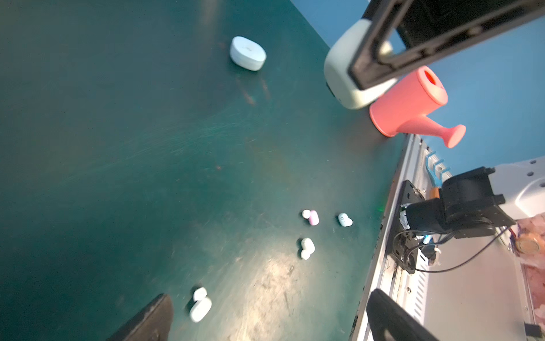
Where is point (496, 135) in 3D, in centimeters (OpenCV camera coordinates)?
(53.5, -7.6, 48.6)

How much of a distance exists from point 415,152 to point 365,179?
24.0cm

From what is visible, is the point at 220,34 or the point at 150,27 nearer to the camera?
the point at 150,27

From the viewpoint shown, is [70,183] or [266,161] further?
[266,161]

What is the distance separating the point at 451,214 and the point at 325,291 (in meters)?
0.247

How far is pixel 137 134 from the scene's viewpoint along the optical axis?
0.742 ft

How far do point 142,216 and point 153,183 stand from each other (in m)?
0.035

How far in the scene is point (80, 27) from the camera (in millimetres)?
245

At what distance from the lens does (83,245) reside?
0.552ft

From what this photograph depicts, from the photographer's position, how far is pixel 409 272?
350 millimetres

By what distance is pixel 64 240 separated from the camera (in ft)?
0.538

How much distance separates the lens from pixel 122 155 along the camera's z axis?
8.33 inches

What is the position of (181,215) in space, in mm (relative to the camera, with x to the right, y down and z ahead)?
(-103, 49, 215)

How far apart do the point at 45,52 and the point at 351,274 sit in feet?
1.527

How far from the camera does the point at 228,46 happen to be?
13.88 inches

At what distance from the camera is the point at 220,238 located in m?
0.225

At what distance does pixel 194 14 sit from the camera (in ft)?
1.121

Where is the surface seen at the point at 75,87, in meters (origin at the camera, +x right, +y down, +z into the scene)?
(-0.216, -0.084, 0.216)

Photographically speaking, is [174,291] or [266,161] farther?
[266,161]

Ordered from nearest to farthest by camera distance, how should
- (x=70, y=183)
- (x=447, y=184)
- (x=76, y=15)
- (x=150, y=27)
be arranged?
(x=70, y=183) < (x=76, y=15) < (x=150, y=27) < (x=447, y=184)

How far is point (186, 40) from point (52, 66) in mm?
166

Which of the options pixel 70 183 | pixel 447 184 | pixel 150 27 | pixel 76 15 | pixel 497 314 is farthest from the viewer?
pixel 497 314

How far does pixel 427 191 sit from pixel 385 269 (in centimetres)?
26.7
